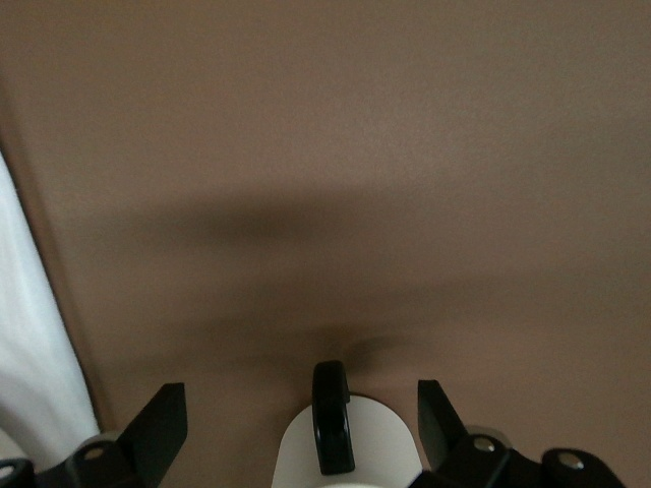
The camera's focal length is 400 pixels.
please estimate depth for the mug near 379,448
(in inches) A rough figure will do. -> About 8 in.
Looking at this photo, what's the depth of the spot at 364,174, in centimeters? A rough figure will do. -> Roughly 23 cm.
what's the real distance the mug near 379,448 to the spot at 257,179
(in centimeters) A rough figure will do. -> approx 16 cm
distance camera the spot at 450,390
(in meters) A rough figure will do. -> 0.25 m or so.
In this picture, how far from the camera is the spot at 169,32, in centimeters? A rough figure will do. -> About 22 cm.
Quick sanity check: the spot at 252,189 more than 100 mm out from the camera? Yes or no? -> Yes
